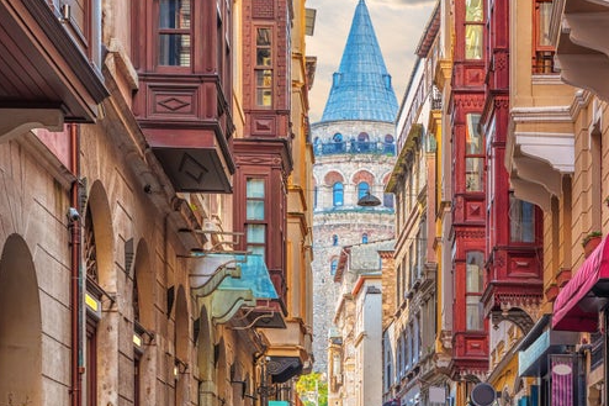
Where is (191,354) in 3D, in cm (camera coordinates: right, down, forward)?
(-175, 236, 2771)

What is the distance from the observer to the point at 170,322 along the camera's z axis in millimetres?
24989

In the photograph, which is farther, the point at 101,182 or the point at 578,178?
the point at 578,178

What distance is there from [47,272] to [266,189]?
23809 mm

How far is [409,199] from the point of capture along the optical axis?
73583 millimetres

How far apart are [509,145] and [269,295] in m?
5.66

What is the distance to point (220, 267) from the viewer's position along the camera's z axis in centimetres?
2753

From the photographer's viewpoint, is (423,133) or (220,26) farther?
(423,133)

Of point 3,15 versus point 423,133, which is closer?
point 3,15

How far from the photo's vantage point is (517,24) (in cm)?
2524

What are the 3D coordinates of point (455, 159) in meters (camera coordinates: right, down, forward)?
(3.56, -1.02, 41.98)

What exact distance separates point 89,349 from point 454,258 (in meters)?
27.0

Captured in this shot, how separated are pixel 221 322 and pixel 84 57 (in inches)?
793

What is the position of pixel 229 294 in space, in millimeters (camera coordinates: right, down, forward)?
(-1279, 1565, 30593)

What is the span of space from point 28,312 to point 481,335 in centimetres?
3217

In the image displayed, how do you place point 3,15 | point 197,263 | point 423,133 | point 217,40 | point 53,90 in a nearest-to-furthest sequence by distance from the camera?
point 3,15
point 53,90
point 217,40
point 197,263
point 423,133

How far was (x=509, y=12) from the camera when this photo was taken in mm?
27138

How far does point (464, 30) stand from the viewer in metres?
41.2

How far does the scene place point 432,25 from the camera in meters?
62.0

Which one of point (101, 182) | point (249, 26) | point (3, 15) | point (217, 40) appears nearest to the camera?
point (3, 15)

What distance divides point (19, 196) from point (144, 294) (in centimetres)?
853

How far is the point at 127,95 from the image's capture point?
66.1ft

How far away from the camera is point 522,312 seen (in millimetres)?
30013
